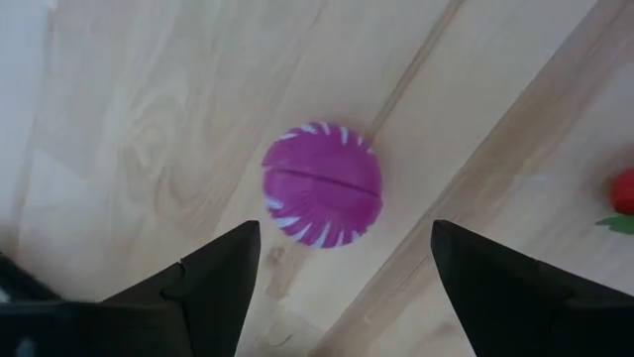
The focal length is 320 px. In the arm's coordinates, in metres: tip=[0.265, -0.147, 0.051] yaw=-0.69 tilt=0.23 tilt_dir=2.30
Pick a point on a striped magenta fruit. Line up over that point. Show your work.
Striped magenta fruit: at (322, 185)
Where the gripper would land: (357, 211)
Offset right in the image: about -0.015 m
Offset up in the image: about 0.011 m
Image right, in the arm's axes = (cos(yaw), sin(yaw)) = (cos(-0.69), sin(-0.69)) = (0.771, -0.637)
Image up, in the arm's axes = (-sin(yaw), cos(yaw)) = (0.637, 0.771)
Move = offset right * image right + offset up * image up = -0.015 * (0.771, -0.637) + 0.011 * (0.637, 0.771) = (-0.005, 0.018) m
Goal = tip + move = (0.265, -0.147) + (-0.005, 0.018) = (0.260, -0.129) m
Length of the move = sqrt((-0.005)^2 + 0.018^2) = 0.019 m
Already lined up (within 0.02 m)? 0.019 < 0.02, so yes
